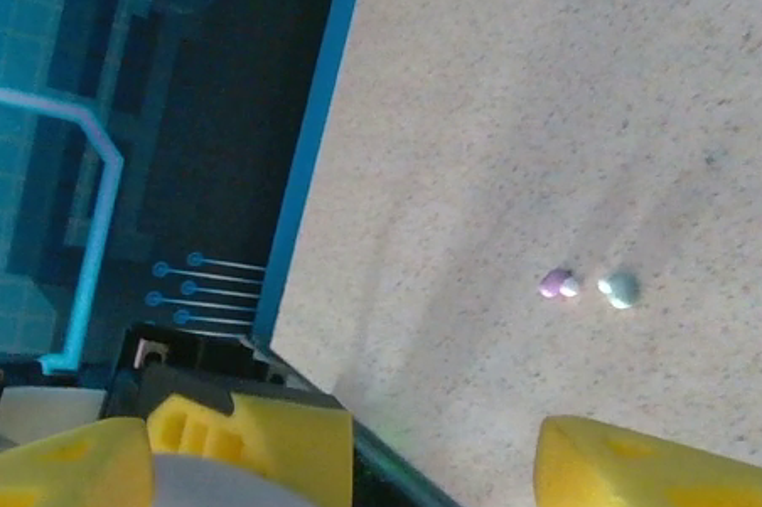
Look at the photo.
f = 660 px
- What depth would a depth sensor at the camera report for the mint bud at column 617, row 287? Tell me briefly.
- Approximately 41.0 cm.
- Robot, is the purple bud at column 558, row 283 under 17 cm from your finger tips?
- no
- What's the left-right separation from the fingertips to the mint bud at column 617, row 287? Tell me briefly.
- Approximately 17.5 cm to the right.
